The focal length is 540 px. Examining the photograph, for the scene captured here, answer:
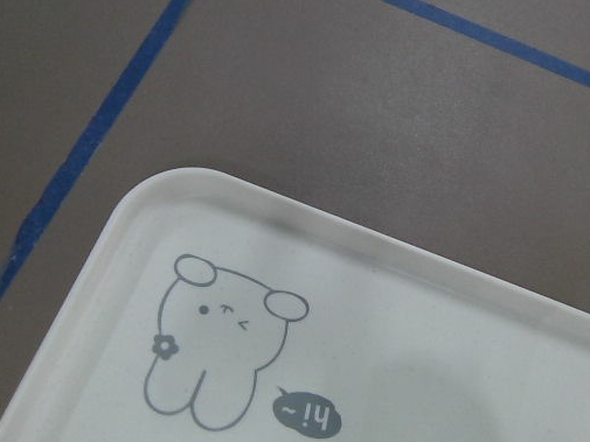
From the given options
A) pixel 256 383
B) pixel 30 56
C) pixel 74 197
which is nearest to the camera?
pixel 256 383

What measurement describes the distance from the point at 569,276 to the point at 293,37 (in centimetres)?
18.0

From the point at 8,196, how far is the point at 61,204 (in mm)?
22

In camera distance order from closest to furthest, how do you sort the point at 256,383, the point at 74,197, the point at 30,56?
the point at 256,383, the point at 74,197, the point at 30,56

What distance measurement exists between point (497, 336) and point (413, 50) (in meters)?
0.152

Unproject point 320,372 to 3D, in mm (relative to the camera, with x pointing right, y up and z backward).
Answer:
(11, -63, -222)

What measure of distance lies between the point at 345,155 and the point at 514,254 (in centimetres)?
9.3

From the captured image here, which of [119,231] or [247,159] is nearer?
[119,231]

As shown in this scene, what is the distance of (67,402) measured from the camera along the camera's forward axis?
21.1cm

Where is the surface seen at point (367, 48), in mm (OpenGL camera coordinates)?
(38, 90, -281)

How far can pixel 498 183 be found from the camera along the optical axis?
261 mm

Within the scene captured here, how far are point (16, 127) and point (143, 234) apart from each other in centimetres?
7.9

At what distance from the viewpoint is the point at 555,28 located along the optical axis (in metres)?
0.296

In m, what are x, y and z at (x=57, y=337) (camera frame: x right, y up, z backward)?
(-0.093, -0.046, -0.215)

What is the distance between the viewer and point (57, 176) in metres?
0.244

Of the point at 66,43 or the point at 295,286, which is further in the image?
the point at 66,43

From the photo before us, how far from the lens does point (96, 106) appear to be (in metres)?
0.257

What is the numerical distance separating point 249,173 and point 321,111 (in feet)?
0.160

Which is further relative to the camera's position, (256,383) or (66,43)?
(66,43)

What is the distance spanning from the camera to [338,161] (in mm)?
258

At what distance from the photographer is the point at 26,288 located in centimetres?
22.7

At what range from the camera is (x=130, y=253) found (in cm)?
23.1

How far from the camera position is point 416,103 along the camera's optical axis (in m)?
0.272
